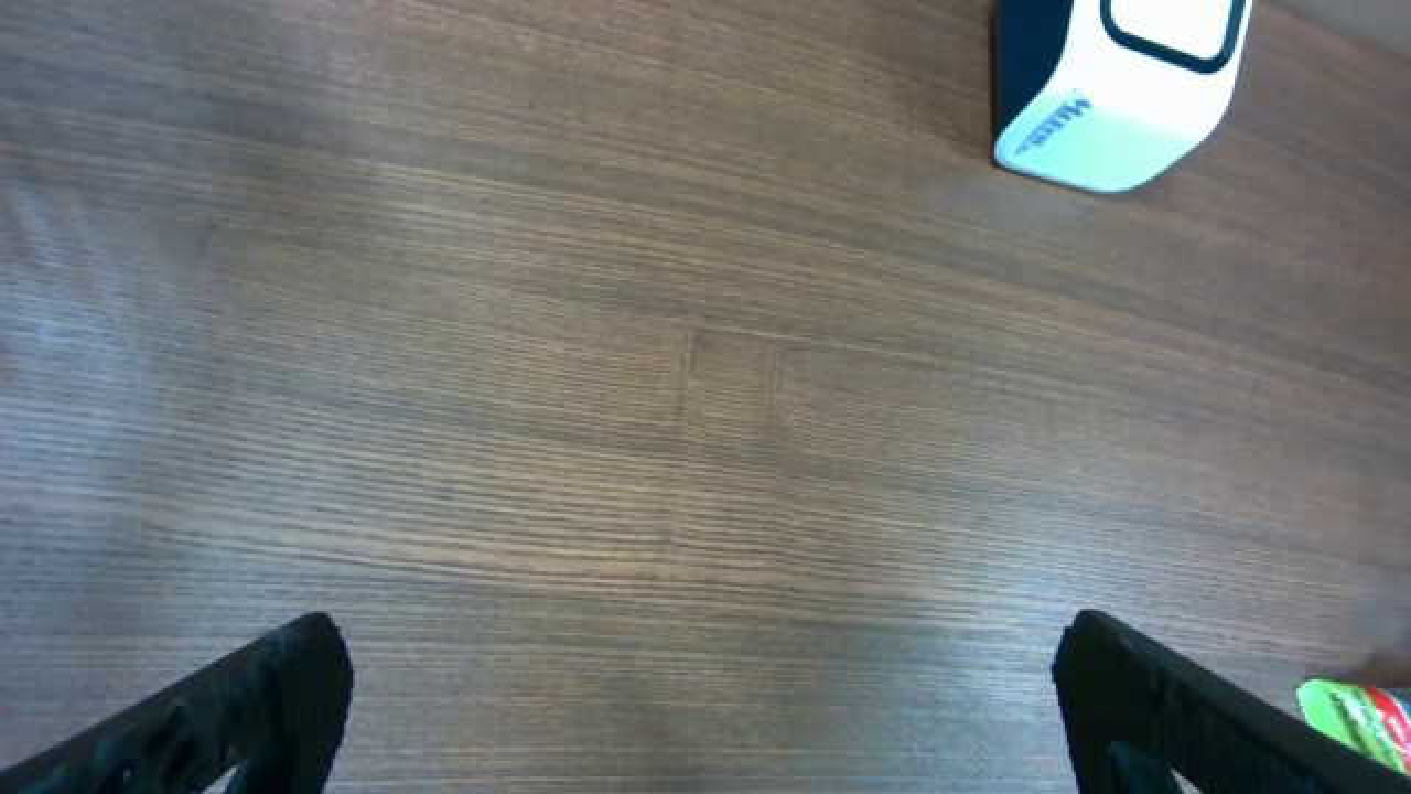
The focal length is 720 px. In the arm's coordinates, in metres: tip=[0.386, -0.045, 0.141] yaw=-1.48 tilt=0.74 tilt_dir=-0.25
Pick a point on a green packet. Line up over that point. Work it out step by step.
Green packet: pixel (1354, 713)
Where the gripper would land: (568, 602)
Gap right in the picture ≈ 0.350 m
Gap up in the picture ≈ -0.050 m
Picture right, in the arm's axes = (cos(yaw), sin(yaw)) = (cos(-1.48), sin(-1.48)) = (0.091, -0.996)
Picture up, in the arm's axes = (-sin(yaw), cos(yaw)) = (0.996, 0.091)
Move = gap right × picture right + gap up × picture up = 0.350 × (0.091, -0.996) + (-0.050) × (0.996, 0.091) = (-0.018, -0.353) m
Goal = tip + move = (0.386, -0.045) + (-0.018, -0.353) = (0.368, -0.398) m
Distance to move = √((-0.018)² + (-0.353)²) = 0.353 m
Lined up before the move (within 0.02 m)? 0.353 ≥ 0.02, so no
